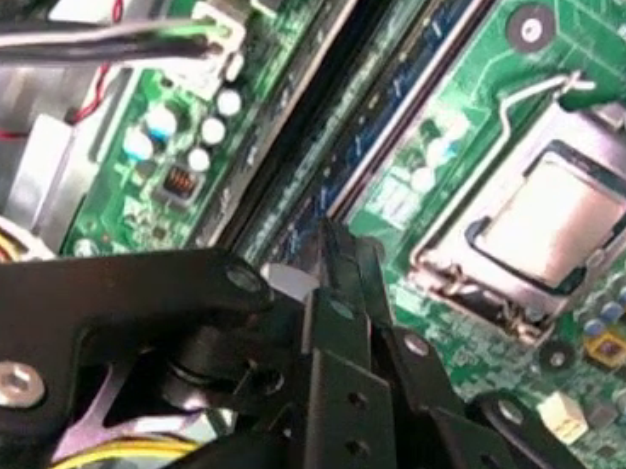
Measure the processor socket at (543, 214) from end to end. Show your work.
Physical size ~ 6.8 cm
Opposite edges: (458, 307), (624, 128)
Apparent size = sqrt((624 - 458)**2 + (307 - 128)**2) = 244 px
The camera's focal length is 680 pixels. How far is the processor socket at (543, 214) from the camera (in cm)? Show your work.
Distance from the camera = focal length * physical size / apparent size = 680 * 6.8 / 244 = 19.0 cm
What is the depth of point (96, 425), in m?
0.101
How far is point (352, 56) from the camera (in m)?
0.171
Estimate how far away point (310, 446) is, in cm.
8.2
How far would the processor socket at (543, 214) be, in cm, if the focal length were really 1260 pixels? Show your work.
Distance from the camera = focal length * physical size / apparent size = 1260 * 6.8 / 244 = 35.1 cm
